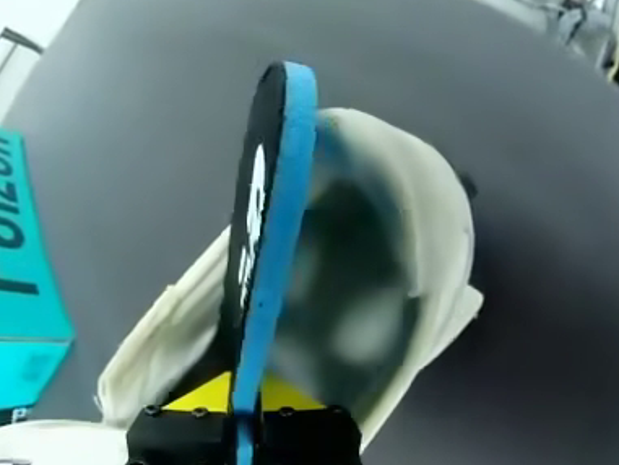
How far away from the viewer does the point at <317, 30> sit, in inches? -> 8.9 in
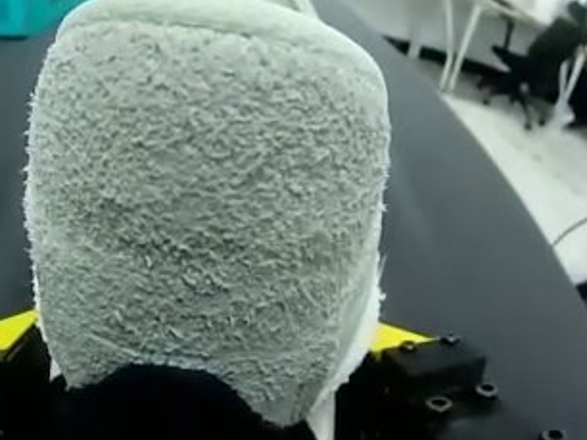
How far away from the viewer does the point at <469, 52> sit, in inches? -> 124.6 in
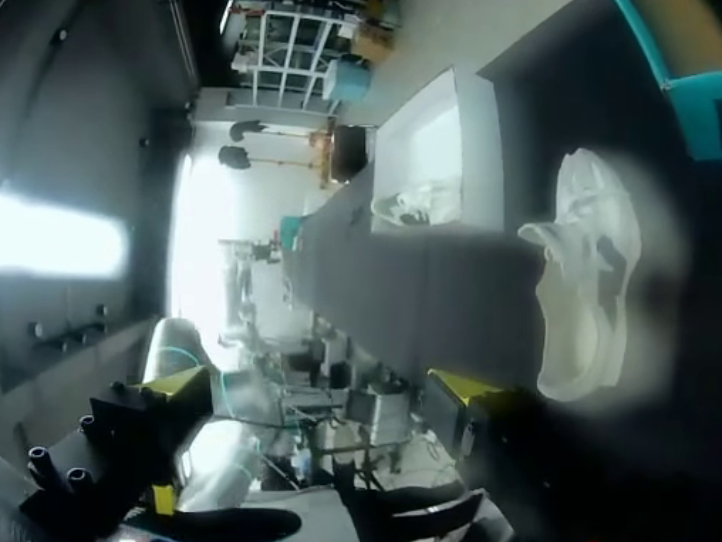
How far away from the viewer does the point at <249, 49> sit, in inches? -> 120.1 in
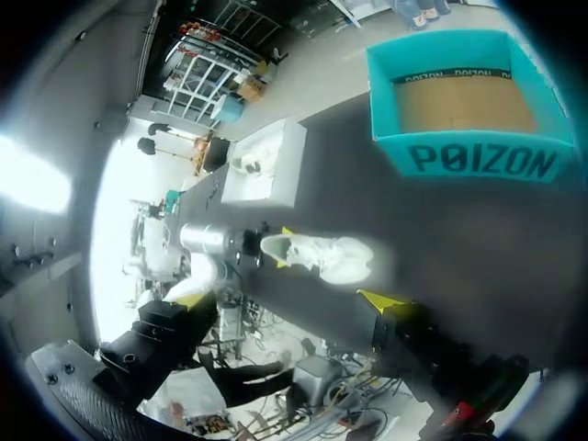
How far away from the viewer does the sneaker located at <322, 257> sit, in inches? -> 15.7 in
